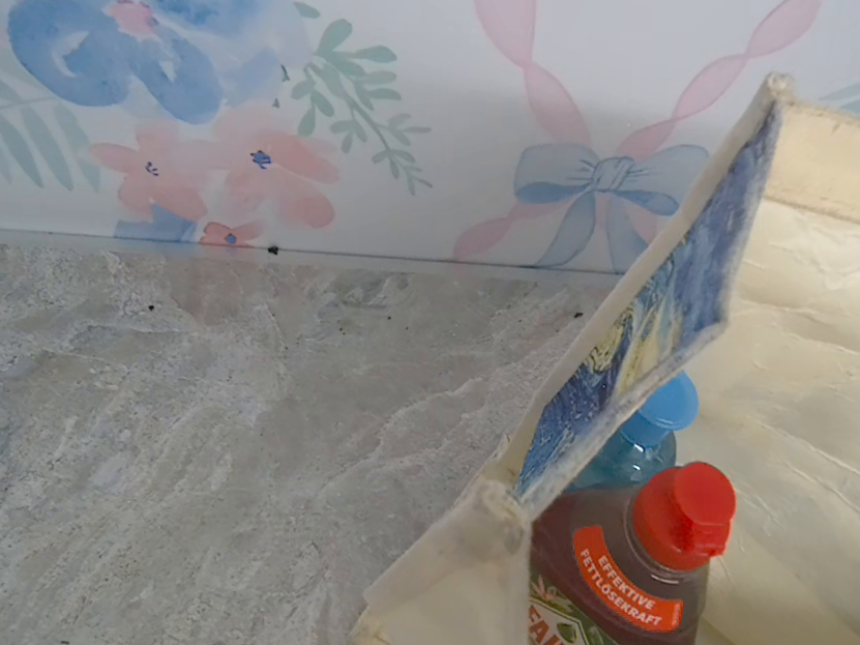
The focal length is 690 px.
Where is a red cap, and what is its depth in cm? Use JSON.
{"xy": [681, 517], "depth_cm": 21.8}
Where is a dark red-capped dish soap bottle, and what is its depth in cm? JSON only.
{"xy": [626, 547], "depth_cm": 23.7}
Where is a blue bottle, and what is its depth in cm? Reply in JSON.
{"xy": [640, 451], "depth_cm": 29.8}
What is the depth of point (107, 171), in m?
0.436
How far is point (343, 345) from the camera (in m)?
0.455
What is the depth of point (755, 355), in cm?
28.6
